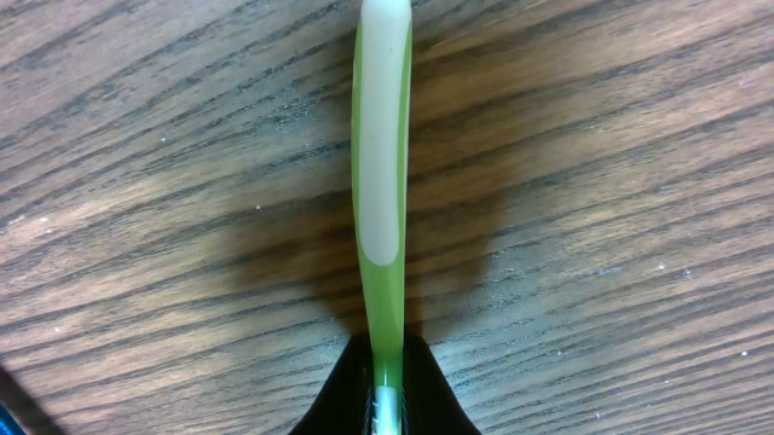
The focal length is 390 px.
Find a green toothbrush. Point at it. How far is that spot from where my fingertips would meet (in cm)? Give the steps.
Where the fingertips would meet: pixel (382, 359), depth ≈ 9.5 cm
Green toothbrush: pixel (382, 46), depth ≈ 6.9 cm
Ahead = object depth - fingertip depth = 6.9 - 9.5 = -2.6 cm
Right of the fingertips ≈ 0.0 cm
Down from the fingertips ≈ -6.5 cm
Distance = √(ahead² + right² + down²) = √((-2.6)² + 0.0² + (-6.5)²) = 7.0 cm
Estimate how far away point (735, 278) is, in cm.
8.6
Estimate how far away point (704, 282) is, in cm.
8.7
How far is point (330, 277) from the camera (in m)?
0.088
